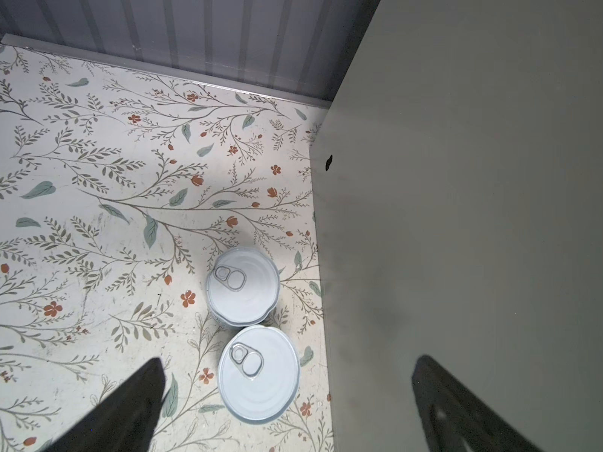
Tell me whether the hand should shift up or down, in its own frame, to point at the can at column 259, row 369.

Shift down.

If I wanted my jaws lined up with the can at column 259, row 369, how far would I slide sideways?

About 2.4 centimeters left.

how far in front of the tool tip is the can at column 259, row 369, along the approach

About 8.9 centimeters, forward only.

